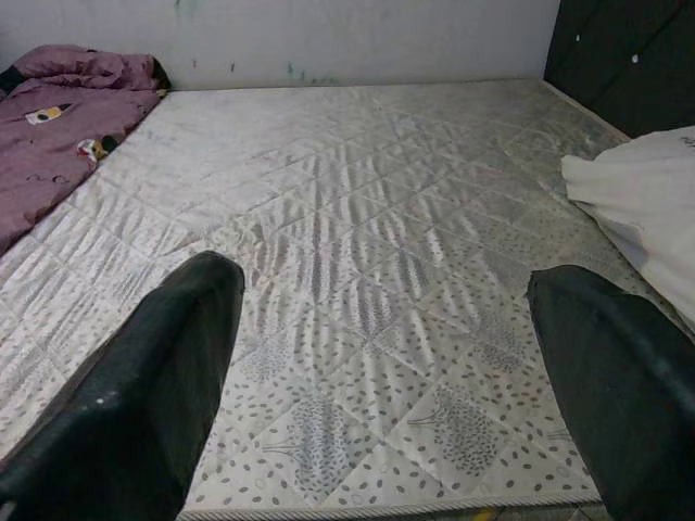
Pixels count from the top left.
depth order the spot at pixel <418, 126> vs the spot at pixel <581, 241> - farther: spot at pixel <418, 126>
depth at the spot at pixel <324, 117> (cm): 123
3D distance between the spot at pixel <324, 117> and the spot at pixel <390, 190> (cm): 44
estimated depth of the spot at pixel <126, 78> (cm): 131
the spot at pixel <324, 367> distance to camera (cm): 54
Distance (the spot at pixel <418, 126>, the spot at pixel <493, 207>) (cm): 42
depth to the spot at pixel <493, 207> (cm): 84
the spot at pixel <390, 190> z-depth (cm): 89
